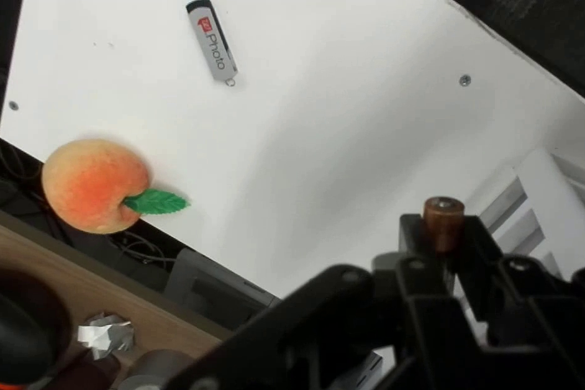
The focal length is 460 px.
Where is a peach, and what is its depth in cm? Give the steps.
Position in the image: (95, 172)
Edge pixels: (80, 229), (106, 140)
Size in the image = √((106 − 80)² + (229 − 140)²) = 93 px
Actual size ≈ 7.1 cm
Distance = focal length × actual size / size in the image = 460 × 7.1 / 93 = 35.1 cm
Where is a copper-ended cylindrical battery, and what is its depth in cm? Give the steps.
Position in the image: (443, 215)
Edge pixels: (440, 253), (445, 196)
Size in the image = √((445 − 440)² + (253 − 196)²) = 57 px
Actual size ≈ 2.0 cm
Distance = focal length × actual size / size in the image = 460 × 2.0 / 57 = 16.1 cm
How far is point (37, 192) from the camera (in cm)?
135.9
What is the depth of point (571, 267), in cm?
22.3
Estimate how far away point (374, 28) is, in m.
0.315
